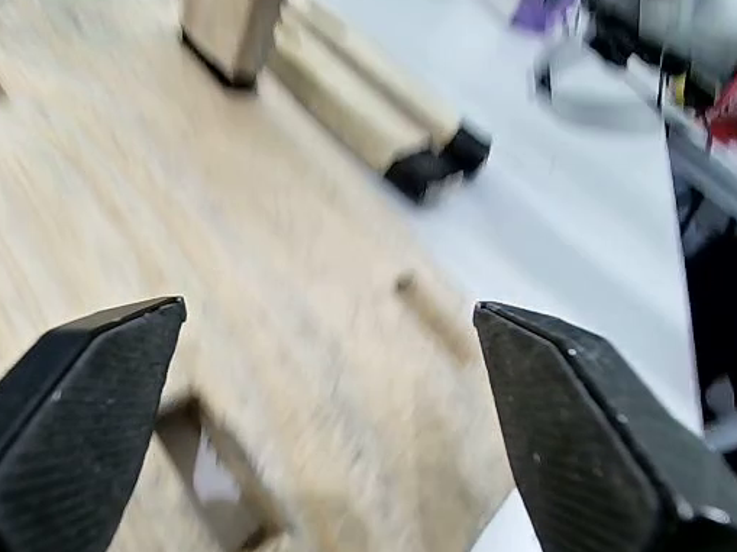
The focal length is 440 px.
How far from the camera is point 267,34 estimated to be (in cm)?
18.3

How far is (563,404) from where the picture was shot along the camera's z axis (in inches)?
2.58

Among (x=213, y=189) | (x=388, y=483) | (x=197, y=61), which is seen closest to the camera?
(x=388, y=483)

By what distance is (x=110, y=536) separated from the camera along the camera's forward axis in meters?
0.07

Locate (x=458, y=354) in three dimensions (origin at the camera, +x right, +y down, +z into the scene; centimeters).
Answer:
(3.0, 2.6, 14.9)

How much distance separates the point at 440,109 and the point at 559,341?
0.715 feet

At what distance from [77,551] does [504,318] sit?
0.08 meters

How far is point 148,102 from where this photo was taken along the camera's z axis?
0.15 metres

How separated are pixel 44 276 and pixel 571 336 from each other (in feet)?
0.37

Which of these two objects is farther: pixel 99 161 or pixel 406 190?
pixel 406 190

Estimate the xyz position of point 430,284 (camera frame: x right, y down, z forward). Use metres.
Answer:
(0.023, 0.003, 0.164)

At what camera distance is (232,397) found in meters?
0.10

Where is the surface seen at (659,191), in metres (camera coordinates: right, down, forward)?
(0.272, -0.078, 0.435)

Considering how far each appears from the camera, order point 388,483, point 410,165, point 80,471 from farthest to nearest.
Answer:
point 410,165 > point 388,483 > point 80,471

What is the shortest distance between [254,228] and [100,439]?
0.278ft

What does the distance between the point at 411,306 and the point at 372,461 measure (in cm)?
5.7

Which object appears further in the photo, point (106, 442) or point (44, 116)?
point (44, 116)

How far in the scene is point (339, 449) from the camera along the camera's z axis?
0.11 metres

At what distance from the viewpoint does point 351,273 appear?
0.483ft

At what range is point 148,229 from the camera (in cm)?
11.9

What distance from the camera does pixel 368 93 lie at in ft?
0.81

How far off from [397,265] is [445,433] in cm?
6.2

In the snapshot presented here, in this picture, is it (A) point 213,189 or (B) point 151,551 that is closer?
(B) point 151,551
